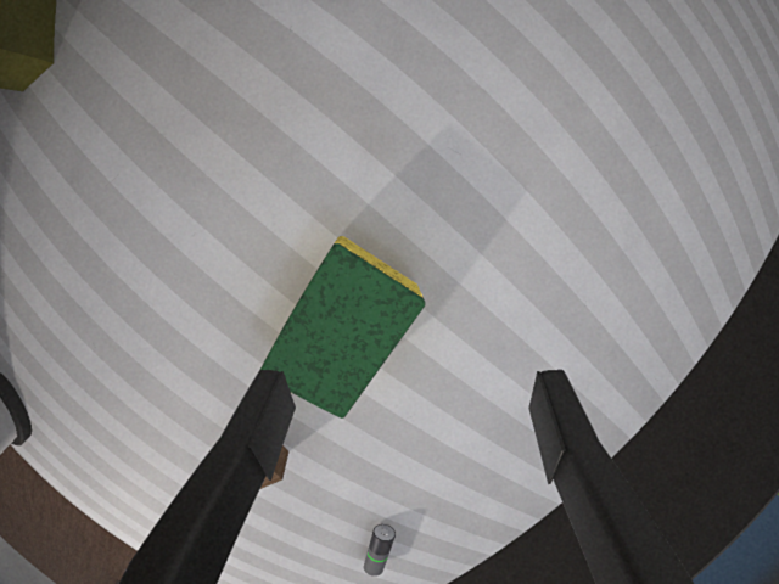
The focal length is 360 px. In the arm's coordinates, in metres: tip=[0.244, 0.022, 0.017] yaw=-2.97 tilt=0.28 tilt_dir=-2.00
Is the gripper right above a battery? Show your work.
Battery: at (379, 549)
Going straight down, the gripper lands at: (390, 296)
Error right in the picture: about -0.027 m
Error up in the picture: about -0.246 m
Picture right, in the arm's axes = (cos(yaw), sin(yaw)) = (cos(-2.97), sin(-2.97)) = (-0.985, -0.171)
Picture up, in the arm's axes = (-sin(yaw), cos(yaw)) = (0.171, -0.985)
Move = error right * picture right + error up * picture up = -0.027 * (-0.985, -0.171) + (-0.246) * (0.171, -0.985) = (-0.015, 0.247) m
Target = tip + move = (0.244, 0.022) + (-0.015, 0.247) = (0.229, 0.269) m
Length of the move = sqrt((-0.015)^2 + 0.247^2) = 0.247 m
Lined up (within 0.02 m)? 0.247 >= 0.02, so no
